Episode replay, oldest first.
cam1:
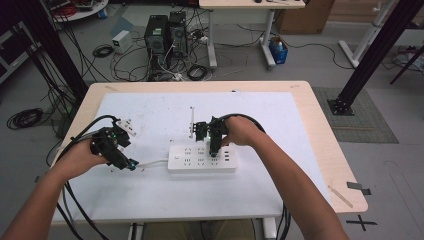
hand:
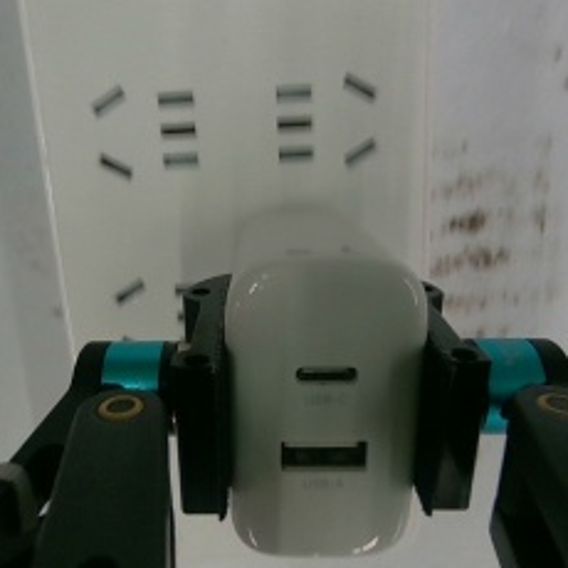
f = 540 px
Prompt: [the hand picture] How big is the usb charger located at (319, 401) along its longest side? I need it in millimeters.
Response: 70 mm

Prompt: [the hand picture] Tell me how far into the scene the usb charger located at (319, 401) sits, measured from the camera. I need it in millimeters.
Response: 83 mm

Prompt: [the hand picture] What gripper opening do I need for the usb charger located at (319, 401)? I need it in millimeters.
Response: 28 mm

